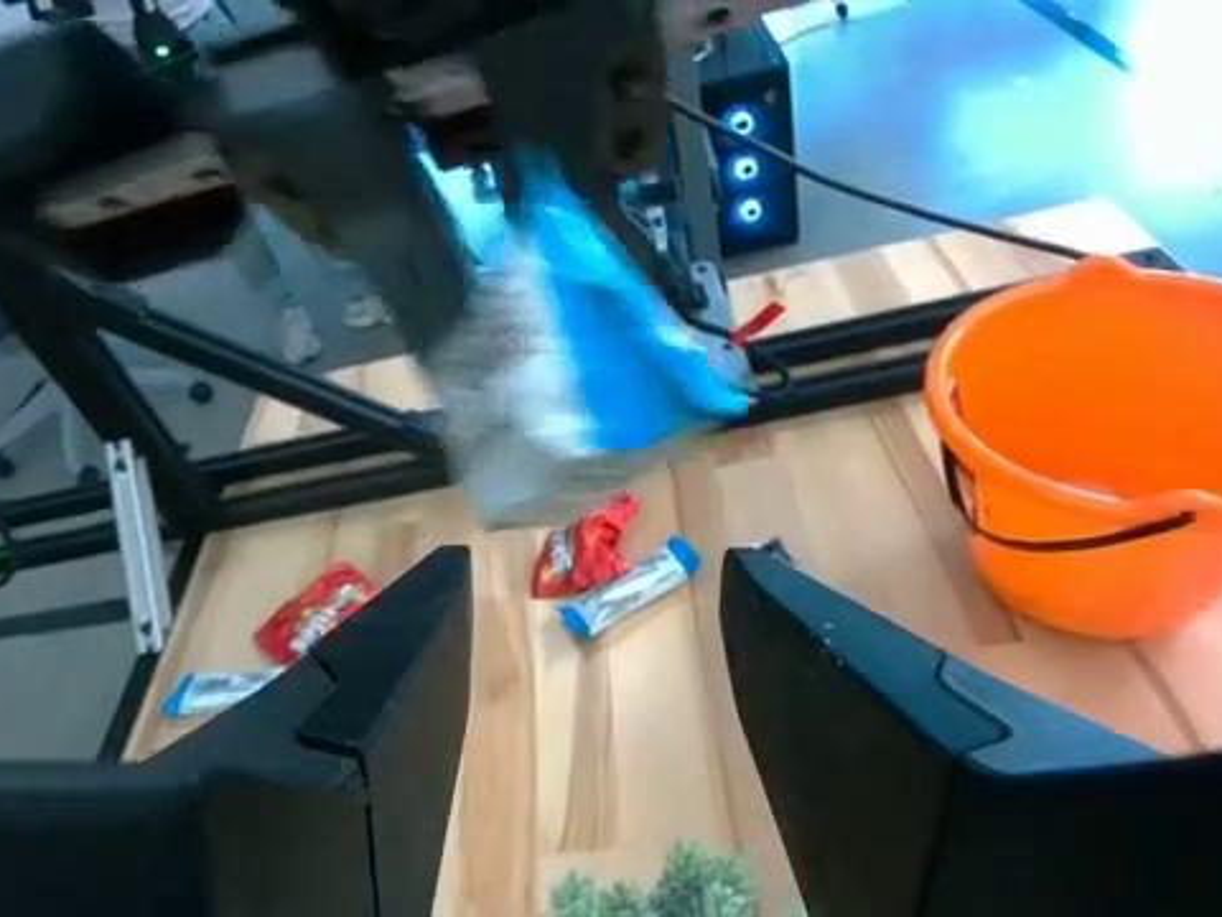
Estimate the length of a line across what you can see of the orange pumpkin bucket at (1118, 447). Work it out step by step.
Real size ≈ 18.1 cm
Opposite edges: (1140, 268), (1140, 638)
Apparent size = 638 - 268 = 370 px
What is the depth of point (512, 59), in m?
0.13
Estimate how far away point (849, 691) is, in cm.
7.2
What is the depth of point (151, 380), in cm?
62.2
